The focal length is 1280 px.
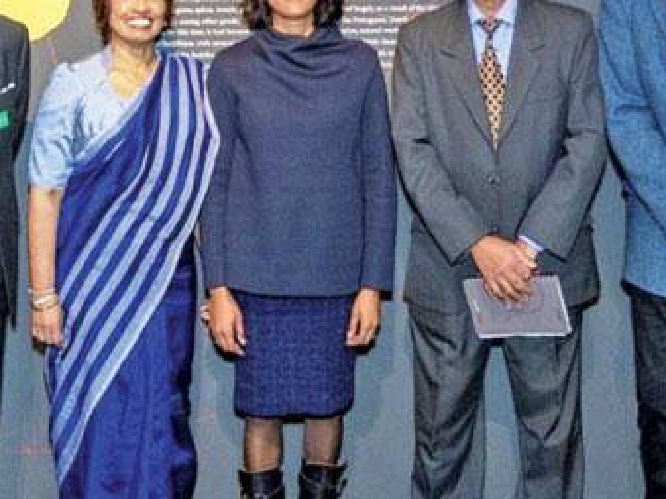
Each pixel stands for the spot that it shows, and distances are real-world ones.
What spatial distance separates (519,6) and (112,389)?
1.40 meters

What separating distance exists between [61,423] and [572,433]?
1297mm

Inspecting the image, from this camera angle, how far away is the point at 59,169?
3090 mm

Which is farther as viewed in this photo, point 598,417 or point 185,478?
point 598,417

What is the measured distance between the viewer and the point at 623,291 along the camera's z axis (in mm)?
3724

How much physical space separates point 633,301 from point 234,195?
1.05 m

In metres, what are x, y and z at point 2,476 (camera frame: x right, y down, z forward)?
(-0.96, 0.66, 3.76)

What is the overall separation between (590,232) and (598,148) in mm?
252

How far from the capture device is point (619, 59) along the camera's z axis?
3.17 m

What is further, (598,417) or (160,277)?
(598,417)

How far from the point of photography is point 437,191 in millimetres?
3189

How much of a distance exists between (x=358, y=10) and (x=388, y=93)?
0.25 meters

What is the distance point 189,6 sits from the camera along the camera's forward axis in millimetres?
3638

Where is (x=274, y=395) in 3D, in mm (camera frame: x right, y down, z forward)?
(-149, 370, 3267)

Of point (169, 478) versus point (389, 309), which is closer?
point (169, 478)

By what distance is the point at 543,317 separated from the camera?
3.20 meters

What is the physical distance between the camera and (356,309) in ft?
10.8

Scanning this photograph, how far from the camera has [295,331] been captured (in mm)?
3240

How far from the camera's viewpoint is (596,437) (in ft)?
12.5

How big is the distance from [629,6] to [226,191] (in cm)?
111

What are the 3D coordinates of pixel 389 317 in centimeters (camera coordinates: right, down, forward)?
(17, 20, 375)
